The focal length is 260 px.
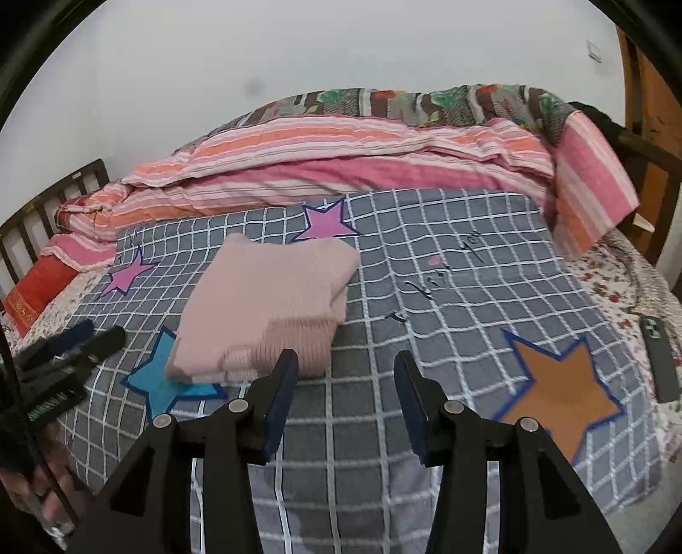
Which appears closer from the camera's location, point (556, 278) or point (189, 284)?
point (556, 278)

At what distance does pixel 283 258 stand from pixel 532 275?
0.376m

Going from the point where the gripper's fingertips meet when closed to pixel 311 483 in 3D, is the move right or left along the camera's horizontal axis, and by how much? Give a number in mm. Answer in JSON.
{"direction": "left", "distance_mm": 28}

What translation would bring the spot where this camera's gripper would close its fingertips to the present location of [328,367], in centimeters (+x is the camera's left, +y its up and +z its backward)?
(1.7, -3.6, -11.3)

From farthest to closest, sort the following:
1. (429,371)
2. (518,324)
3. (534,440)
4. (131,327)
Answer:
1. (131,327)
2. (518,324)
3. (429,371)
4. (534,440)

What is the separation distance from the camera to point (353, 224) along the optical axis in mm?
455

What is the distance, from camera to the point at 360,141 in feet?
1.463

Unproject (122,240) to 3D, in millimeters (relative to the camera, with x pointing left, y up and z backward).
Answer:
(597, 136, -504)

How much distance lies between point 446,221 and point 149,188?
711 millimetres

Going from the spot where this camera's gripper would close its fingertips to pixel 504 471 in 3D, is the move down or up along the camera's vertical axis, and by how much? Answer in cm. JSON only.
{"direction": "down", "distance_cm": 1.9}

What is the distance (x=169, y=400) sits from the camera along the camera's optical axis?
21.7 centimetres

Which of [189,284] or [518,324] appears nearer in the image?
[518,324]

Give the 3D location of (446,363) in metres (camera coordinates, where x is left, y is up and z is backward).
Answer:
(-0.094, -0.068, -0.229)

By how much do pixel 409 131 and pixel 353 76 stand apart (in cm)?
24.5

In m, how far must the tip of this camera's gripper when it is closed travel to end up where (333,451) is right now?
0.106

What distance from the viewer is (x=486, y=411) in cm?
18.2

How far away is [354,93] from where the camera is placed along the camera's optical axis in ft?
1.676

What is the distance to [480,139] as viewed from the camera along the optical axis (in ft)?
1.382

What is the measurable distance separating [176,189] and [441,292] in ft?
1.986

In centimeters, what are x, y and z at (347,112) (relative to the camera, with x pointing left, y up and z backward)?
(-0.4, 40.3, -49.7)

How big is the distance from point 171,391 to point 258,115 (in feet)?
2.039

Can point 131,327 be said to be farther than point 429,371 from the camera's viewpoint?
Yes

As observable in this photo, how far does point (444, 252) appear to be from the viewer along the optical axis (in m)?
0.374

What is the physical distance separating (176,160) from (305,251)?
50.6 centimetres

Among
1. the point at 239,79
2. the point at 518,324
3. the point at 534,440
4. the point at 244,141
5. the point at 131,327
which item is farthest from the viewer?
the point at 239,79

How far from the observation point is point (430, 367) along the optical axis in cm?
22.7

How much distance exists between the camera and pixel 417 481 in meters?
0.158
